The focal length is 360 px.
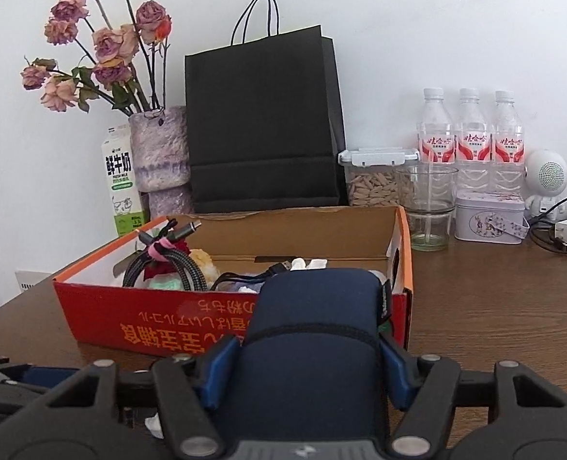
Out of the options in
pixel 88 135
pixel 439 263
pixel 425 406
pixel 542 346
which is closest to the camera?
pixel 425 406

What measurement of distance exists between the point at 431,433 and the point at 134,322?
0.278 meters

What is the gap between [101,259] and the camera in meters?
0.373

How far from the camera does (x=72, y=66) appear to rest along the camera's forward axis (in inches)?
29.35

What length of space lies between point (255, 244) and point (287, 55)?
288 millimetres

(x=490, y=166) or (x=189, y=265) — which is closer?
(x=189, y=265)

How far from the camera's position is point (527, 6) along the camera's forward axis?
17.11 inches

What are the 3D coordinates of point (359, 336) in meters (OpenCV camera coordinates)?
(0.025, 0.035, 0.113)

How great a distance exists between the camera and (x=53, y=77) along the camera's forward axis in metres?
0.515

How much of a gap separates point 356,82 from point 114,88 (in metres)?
0.447

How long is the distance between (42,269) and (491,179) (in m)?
1.290

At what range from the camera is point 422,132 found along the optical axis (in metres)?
0.530

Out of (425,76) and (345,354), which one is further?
(425,76)

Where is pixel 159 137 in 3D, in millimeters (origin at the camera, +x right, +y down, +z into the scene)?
(-222, -166, 600)

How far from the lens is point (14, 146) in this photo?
913 millimetres

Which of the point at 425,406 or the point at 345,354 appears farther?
the point at 345,354

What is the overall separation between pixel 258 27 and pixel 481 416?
671 mm

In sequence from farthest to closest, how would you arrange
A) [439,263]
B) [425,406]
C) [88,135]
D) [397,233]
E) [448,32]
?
[88,135] → [448,32] → [439,263] → [397,233] → [425,406]

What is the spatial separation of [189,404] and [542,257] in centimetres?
48.1

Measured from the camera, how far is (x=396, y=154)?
492 mm

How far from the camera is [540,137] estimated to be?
0.501m

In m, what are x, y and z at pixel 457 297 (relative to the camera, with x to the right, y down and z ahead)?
(0.176, 0.067, 0.330)

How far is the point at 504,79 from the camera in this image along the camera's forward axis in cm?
49.5
